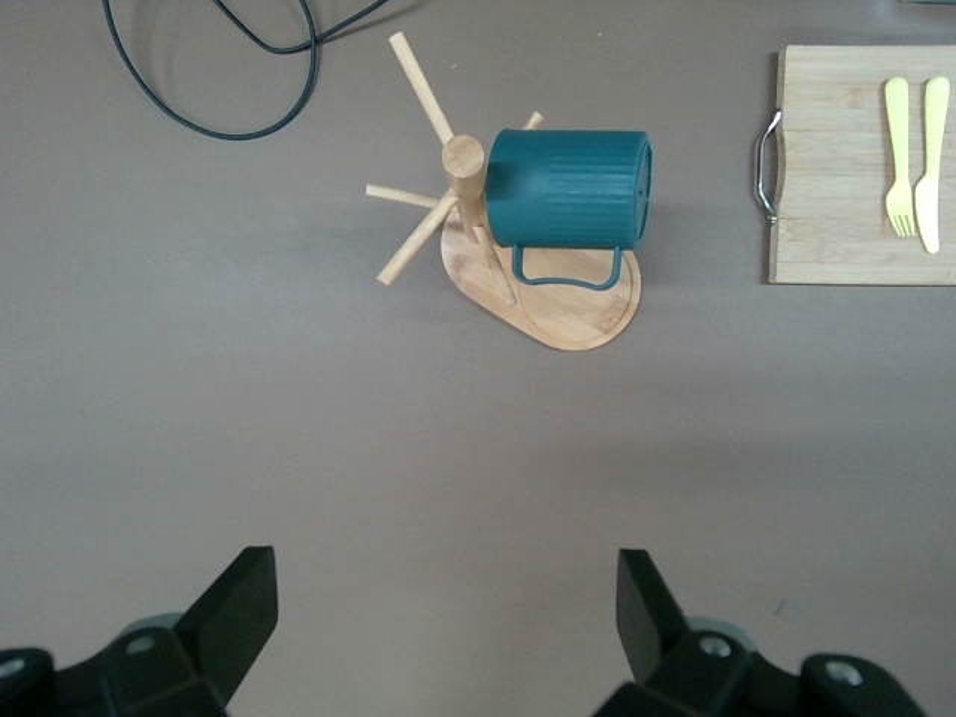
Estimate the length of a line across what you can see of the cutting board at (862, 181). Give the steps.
Real span ≈ 23.8 cm
Opposite edges: (862, 47), (862, 283)
Apparent span = 283 - 47 = 236 px
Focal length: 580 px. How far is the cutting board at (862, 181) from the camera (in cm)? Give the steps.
Depth = focal length × real span / apparent span = 580 × 23.8 / 236 = 58.5 cm
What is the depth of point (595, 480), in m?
0.63
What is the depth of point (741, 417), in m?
0.63
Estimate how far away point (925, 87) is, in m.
0.58
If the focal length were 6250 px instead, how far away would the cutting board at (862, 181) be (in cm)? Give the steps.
Depth = focal length × real span / apparent span = 6250 × 23.8 / 236 = 630.3 cm
